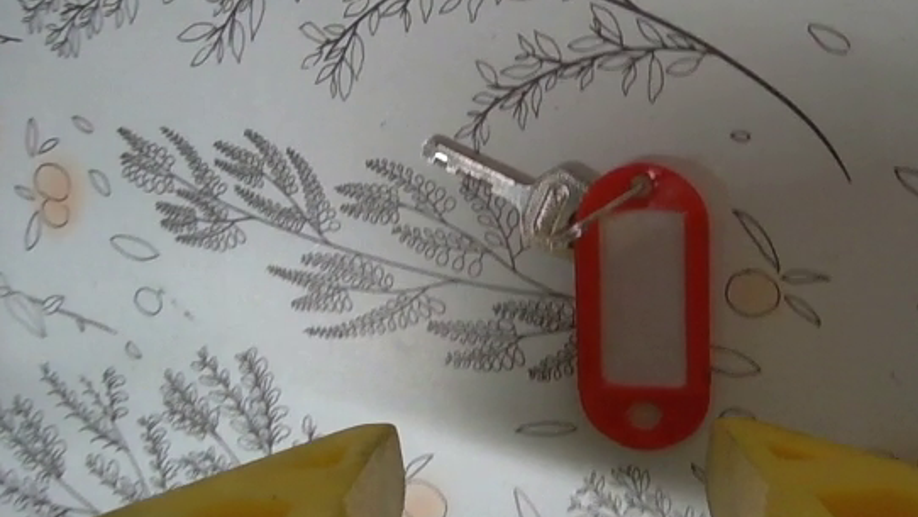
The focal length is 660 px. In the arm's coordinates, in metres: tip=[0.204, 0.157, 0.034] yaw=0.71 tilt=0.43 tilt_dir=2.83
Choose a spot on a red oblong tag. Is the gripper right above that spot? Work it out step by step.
Red oblong tag: at (644, 395)
Going straight down, the gripper lands at: (582, 396)
Gap right in the image: about 0.010 m
Gap up in the image: about 0.001 m
Image right, in the arm's axes = (cos(yaw), sin(yaw)) = (cos(0.71), sin(0.71)) = (0.758, 0.652)
Image up, in the arm's axes = (-sin(yaw), cos(yaw)) = (-0.652, 0.758)
Move = gap right * image right + gap up * image up = 0.010 * (0.758, 0.652) + 0.001 * (-0.652, 0.758) = (0.007, 0.007) m
New position = tip + move = (0.204, 0.157) + (0.007, 0.007) = (0.211, 0.164) m
Length of the move = sqrt(0.007^2 + 0.007^2) = 0.010 m
Lined up (within 0.02 m)? 0.010 < 0.02, so yes
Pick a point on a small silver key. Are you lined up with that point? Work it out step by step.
Small silver key: at (492, 170)
Going straight down, the gripper lands at: (582, 396)
Gap right in the image: about -0.016 m
Gap up in the image: about 0.039 m
Image right, in the arm's axes = (cos(yaw), sin(yaw)) = (cos(0.71), sin(0.71)) = (0.758, 0.652)
Image up, in the arm's axes = (-sin(yaw), cos(yaw)) = (-0.652, 0.758)
Move = gap right * image right + gap up * image up = -0.016 * (0.758, 0.652) + 0.039 * (-0.652, 0.758) = (-0.038, 0.019) m
New position = tip + move = (0.204, 0.157) + (-0.038, 0.019) = (0.166, 0.176) m
Length of the move = sqrt((-0.038)^2 + 0.019^2) = 0.042 m
Lined up (within 0.02 m)? 0.042 >= 0.02, so no
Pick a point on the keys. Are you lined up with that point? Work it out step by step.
Keys: at (641, 302)
Going straight down, the gripper lands at: (582, 396)
Gap right in the image: about 0.009 m
Gap up in the image: about 0.017 m
Image right, in the arm's axes = (cos(yaw), sin(yaw)) = (cos(0.71), sin(0.71)) = (0.758, 0.652)
Image up, in the arm's axes = (-sin(yaw), cos(yaw)) = (-0.652, 0.758)
Move = gap right * image right + gap up * image up = 0.009 * (0.758, 0.652) + 0.017 * (-0.652, 0.758) = (-0.004, 0.019) m
New position = tip + move = (0.204, 0.157) + (-0.004, 0.019) = (0.200, 0.176) m
Length of the move = sqrt((-0.004)^2 + 0.019^2) = 0.019 m
Lined up (within 0.02 m)? 0.019 < 0.02, so yes
